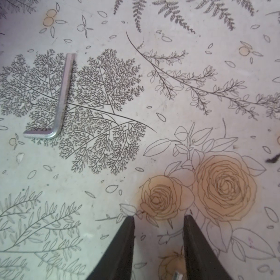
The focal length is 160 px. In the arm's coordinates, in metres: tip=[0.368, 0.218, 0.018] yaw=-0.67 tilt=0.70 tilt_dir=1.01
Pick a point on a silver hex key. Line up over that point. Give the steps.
Silver hex key: pixel (60, 101)
Going straight down, the gripper lands at: (157, 223)
Gap right in the picture: about -0.071 m
Gap up in the picture: about 0.077 m
Picture right, in the arm's axes = (cos(yaw), sin(yaw)) = (cos(-0.67), sin(-0.67)) = (0.784, -0.621)
Picture up, in the arm's axes = (-sin(yaw), cos(yaw)) = (0.621, 0.784)
Move = gap right * picture right + gap up * picture up = -0.071 * (0.784, -0.621) + 0.077 * (0.621, 0.784) = (-0.008, 0.104) m
New position = tip + move = (0.368, 0.218) + (-0.008, 0.104) = (0.360, 0.322) m
Length of the move = sqrt((-0.008)^2 + 0.104^2) = 0.104 m
Already lined up (within 0.02 m)? 0.104 >= 0.02, so no
